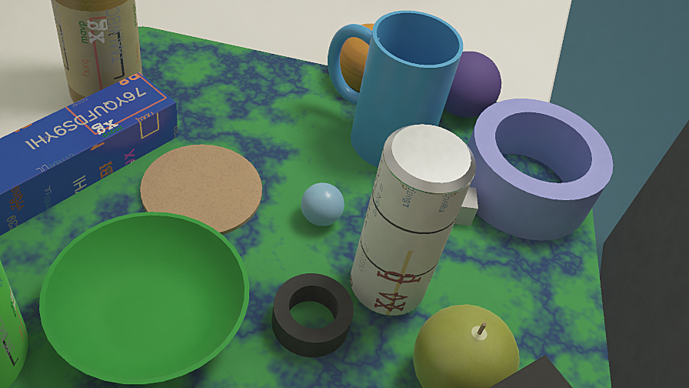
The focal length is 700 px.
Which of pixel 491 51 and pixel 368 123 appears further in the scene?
pixel 491 51

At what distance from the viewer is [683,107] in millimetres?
2074

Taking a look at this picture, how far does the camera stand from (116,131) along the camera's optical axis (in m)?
0.50

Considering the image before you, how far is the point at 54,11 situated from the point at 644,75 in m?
2.00

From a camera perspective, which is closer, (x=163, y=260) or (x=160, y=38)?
(x=163, y=260)

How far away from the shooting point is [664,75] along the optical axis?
2.17 m

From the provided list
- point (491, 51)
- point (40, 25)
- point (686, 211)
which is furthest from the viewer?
point (686, 211)

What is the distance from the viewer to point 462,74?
22.85 inches

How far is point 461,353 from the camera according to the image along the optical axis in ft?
1.32

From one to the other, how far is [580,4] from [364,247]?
218.5cm

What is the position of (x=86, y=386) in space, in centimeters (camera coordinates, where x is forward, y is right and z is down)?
(41.5, -15.2, 11.3)

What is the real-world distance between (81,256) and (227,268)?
9.1cm

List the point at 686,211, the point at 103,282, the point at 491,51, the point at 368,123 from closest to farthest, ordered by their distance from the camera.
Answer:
the point at 103,282 → the point at 368,123 → the point at 491,51 → the point at 686,211

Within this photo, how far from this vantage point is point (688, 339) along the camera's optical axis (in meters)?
1.03

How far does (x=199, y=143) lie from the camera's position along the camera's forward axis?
556 millimetres

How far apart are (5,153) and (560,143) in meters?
0.42

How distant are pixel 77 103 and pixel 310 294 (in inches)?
8.73

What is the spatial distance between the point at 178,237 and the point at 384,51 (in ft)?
0.63

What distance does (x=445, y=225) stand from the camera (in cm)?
40.7

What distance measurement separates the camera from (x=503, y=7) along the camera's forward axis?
750mm

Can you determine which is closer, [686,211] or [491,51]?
[491,51]

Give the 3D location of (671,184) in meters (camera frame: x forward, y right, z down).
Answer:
(1.343, 0.625, -0.018)

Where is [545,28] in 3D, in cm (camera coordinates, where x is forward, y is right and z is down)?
(73.4, 21.0, -17.2)
